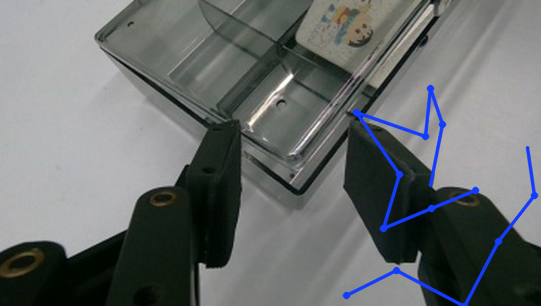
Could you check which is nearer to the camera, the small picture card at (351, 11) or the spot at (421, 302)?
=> The spot at (421, 302).
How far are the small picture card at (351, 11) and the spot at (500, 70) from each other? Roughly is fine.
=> 9 cm.
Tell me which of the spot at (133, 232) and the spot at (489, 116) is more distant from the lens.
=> The spot at (489, 116).
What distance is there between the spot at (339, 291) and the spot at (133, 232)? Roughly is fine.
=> 11 cm.
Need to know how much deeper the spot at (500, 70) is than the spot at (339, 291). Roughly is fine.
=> 3 cm.
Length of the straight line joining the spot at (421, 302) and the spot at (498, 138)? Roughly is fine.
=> 9 cm.
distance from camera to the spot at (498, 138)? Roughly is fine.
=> 16 cm.
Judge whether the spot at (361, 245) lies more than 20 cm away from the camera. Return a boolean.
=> False
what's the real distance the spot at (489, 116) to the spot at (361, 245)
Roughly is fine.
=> 10 cm.
